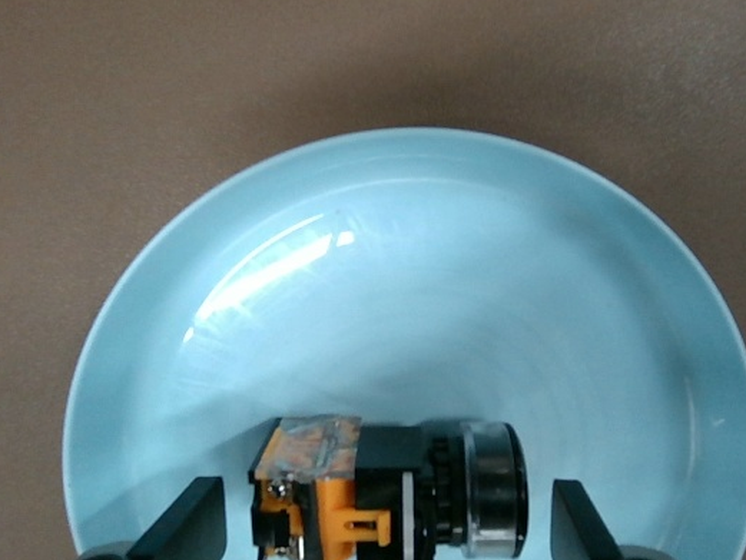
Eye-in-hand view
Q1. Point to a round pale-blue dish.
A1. 433,222

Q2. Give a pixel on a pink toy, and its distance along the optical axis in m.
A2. Pink toy not found

